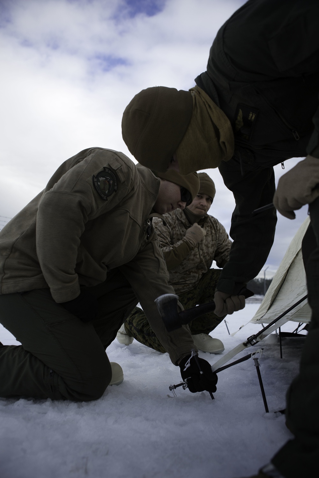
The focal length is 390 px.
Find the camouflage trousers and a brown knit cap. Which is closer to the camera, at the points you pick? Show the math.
Camouflage trousers: pixel (188, 302), depth ≈ 202.9 cm
Brown knit cap: pixel (156, 125), depth ≈ 109.1 cm
Depths: 109.1 < 202.9
Closer to the camera: brown knit cap
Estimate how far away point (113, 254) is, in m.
1.356
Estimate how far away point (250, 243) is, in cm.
137.4
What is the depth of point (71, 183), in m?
1.190
